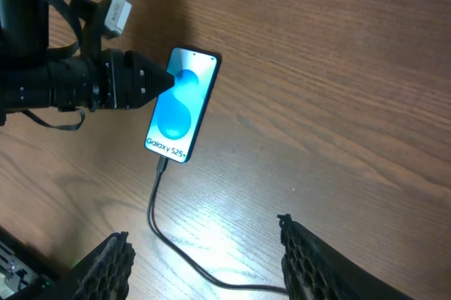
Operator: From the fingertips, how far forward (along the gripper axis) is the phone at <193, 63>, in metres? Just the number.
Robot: 0.319
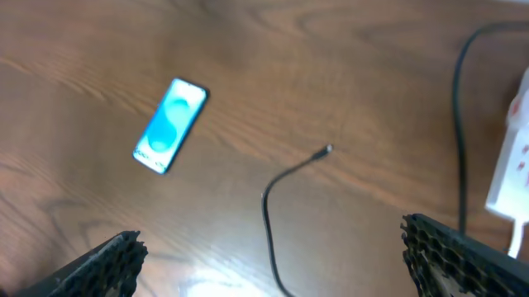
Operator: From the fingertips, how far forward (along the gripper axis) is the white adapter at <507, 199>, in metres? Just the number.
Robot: 0.187
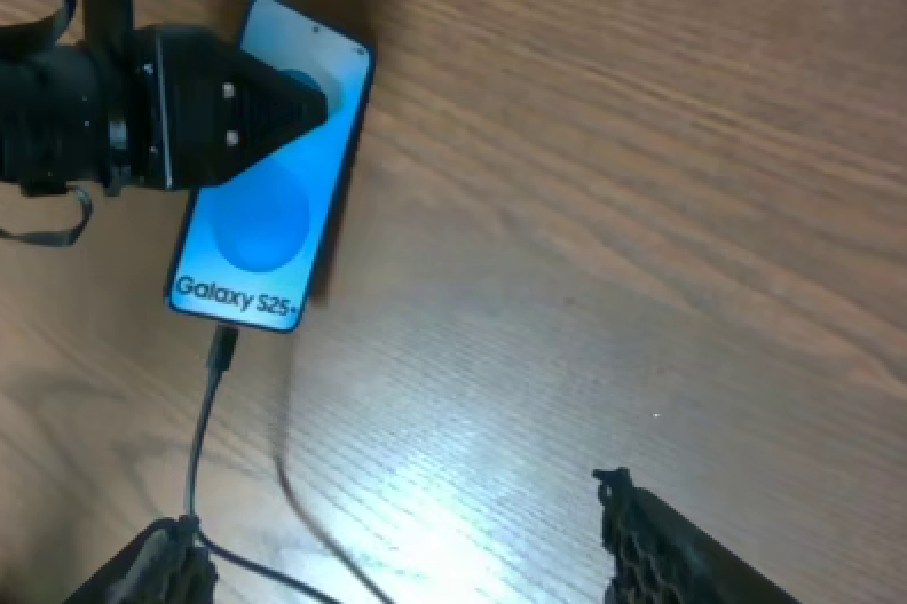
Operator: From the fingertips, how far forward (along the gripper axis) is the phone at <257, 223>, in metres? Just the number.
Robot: 0.279
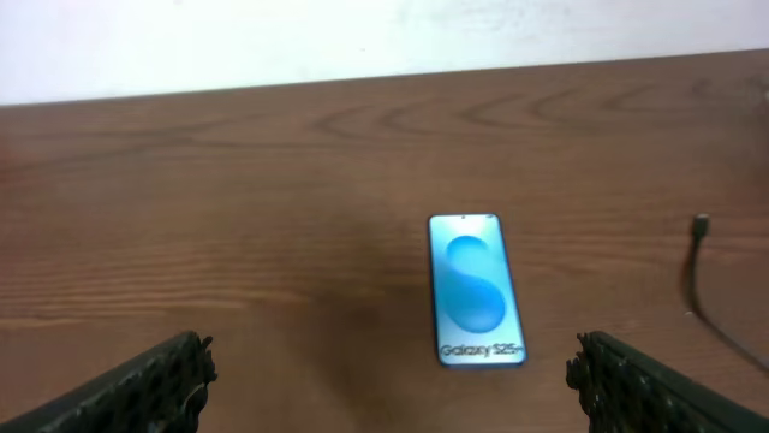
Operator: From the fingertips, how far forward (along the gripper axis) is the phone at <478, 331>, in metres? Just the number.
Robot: 0.191
